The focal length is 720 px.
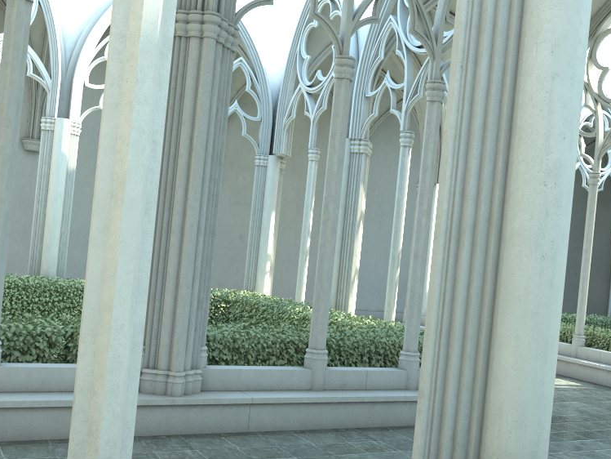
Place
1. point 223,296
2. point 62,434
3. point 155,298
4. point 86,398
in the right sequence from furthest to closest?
point 223,296 → point 155,298 → point 62,434 → point 86,398

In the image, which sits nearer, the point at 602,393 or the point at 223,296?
the point at 602,393

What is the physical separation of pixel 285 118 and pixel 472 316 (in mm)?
13559

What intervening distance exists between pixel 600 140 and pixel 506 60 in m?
12.3

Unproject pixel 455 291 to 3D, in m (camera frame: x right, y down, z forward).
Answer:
(0.64, 0.26, 3.03)

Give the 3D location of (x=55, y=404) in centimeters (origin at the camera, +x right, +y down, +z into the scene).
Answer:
(-217, 152, 637)

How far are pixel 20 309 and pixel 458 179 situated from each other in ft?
39.9

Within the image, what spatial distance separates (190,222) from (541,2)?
465 centimetres

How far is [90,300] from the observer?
2.40m

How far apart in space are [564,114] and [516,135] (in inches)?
8.0

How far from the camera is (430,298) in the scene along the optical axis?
3063 millimetres

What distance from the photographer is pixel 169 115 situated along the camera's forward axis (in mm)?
7164

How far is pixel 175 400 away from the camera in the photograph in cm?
686

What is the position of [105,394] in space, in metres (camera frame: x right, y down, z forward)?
(-0.64, 0.53, 2.35)

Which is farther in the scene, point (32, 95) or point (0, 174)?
point (32, 95)

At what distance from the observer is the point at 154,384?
22.9 ft

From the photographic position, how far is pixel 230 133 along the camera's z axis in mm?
20997

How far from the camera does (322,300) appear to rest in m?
7.98

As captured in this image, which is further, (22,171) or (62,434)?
(22,171)

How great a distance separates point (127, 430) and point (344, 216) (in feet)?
36.2

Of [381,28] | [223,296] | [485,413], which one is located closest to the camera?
[485,413]

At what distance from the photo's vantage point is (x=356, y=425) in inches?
308

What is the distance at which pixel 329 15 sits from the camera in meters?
16.1
